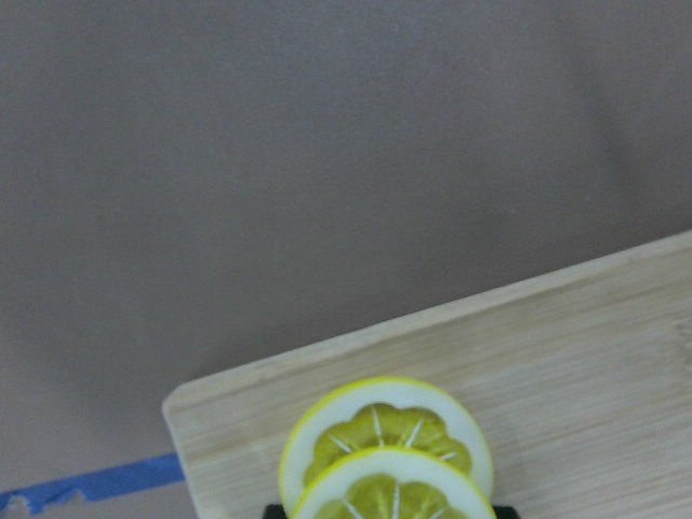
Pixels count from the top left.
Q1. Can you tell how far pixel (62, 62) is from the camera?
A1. Close to 6.2 in.

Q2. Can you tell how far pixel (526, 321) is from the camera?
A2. Close to 5.8 in.

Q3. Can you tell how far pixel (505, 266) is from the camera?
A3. Close to 6.3 in.

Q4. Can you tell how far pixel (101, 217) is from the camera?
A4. Close to 6.3 in.

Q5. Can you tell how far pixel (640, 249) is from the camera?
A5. Close to 5.9 in.

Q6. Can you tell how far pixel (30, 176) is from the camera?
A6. Close to 6.3 in.

